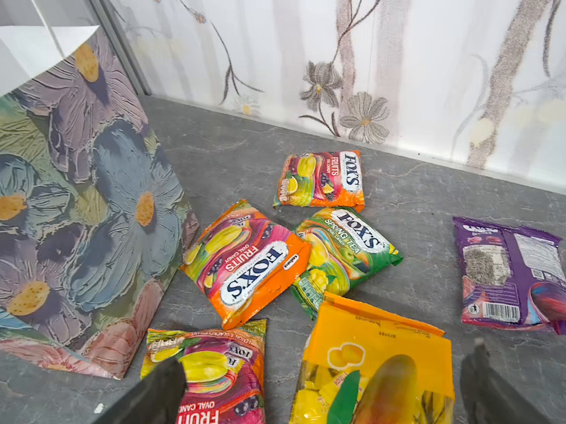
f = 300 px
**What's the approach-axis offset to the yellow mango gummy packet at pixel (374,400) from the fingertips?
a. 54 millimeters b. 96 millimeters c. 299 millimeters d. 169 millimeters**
b. 96 millimeters

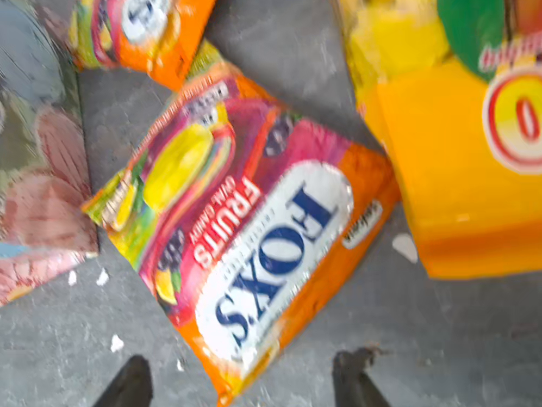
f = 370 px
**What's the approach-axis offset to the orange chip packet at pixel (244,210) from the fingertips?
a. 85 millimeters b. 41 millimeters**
a. 85 millimeters

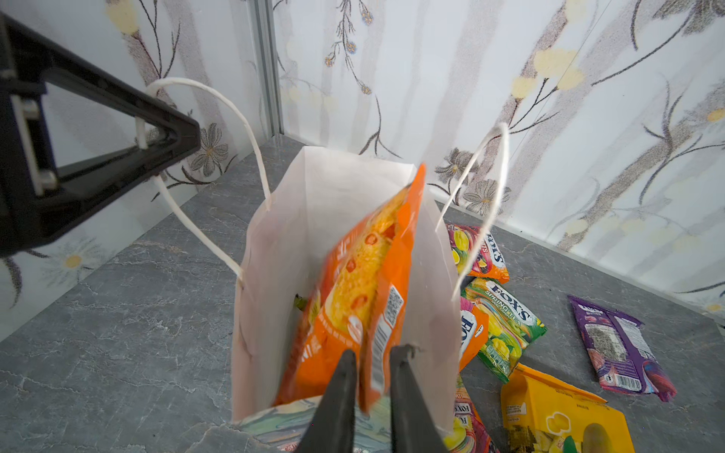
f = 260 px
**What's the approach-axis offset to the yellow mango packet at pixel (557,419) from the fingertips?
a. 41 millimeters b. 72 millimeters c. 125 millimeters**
c. 125 millimeters

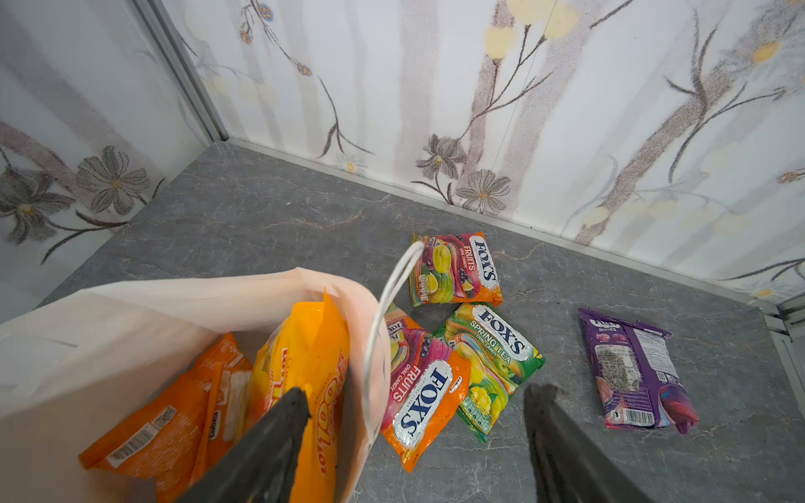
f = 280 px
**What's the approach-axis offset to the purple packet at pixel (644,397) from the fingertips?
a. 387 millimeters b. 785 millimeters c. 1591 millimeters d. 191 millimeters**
d. 191 millimeters

